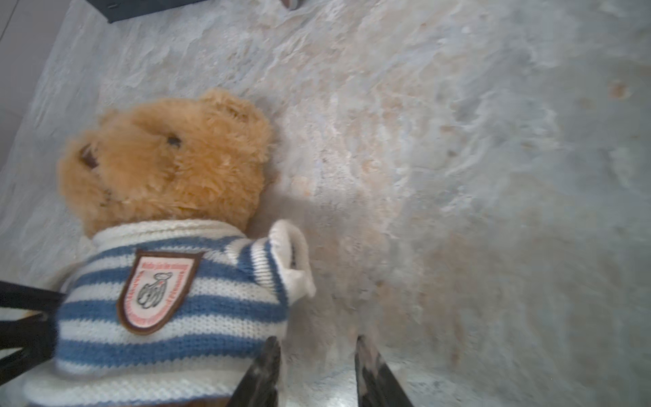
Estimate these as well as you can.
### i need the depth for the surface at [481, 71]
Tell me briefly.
Roughly 15.6 cm.

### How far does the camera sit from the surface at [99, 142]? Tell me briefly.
Estimated at 14.8 cm.

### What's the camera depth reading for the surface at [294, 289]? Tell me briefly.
About 12.0 cm from the camera.

